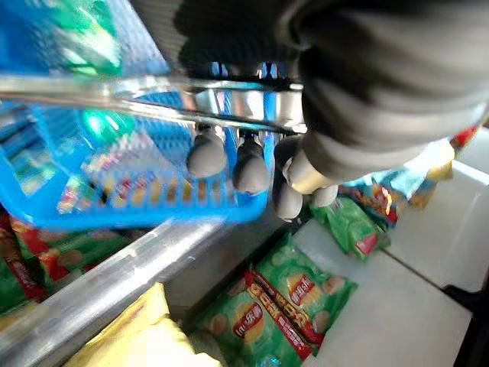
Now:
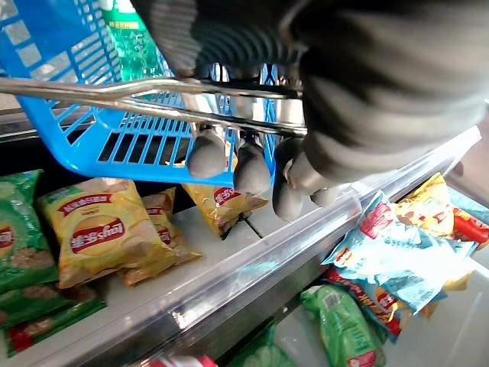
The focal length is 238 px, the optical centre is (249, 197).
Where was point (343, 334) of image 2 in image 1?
[349, 227]
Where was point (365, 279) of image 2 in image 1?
[363, 182]
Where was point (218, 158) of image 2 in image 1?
moved
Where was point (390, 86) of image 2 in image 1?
on the gripper
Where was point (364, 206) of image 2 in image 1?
hidden
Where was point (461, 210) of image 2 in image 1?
hidden
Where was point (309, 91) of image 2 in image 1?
on the gripper
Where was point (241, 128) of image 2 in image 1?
on the gripper
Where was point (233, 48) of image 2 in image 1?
on the gripper
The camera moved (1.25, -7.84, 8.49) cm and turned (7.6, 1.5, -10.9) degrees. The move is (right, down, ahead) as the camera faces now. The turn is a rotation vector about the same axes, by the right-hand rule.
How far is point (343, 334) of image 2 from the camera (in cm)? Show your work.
Match in image 1: (349, 227)
Lens distortion: small
With the camera's turn undone = (349, 227) rotated by (-7.6, -1.5, 10.9) degrees = (334, 278)
Shift in y = 278 - 334 = -56 px
Pixels from centre = 278 - 197 = 81 px
Depth = (focal length * move down - pixels from centre * move ahead) / shift = (238 * (-7.84) - 81 * 8.49) / (-56) = (-1865.92 - 687.69) / (-56) = -2553.61 / (-56) = 45.6 cm
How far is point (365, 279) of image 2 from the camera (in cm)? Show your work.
Match in image 1: (363, 182)
Lens distortion: small
With the camera's turn undone = (363, 182) rotated by (-7.6, -1.5, 10.9) degrees = (354, 235)
Shift in y = 235 - 279 = -44 px
Pixels from centre = 235 - 197 = 38 px
Depth = (focal length * move down - pixels from centre * move ahead) / shift = (238 * (-7.84) - 38 * 8.49) / (-44) = (-1865.92 - 322.62) / (-44) = -2188.54 / (-44) = 49.7 cm
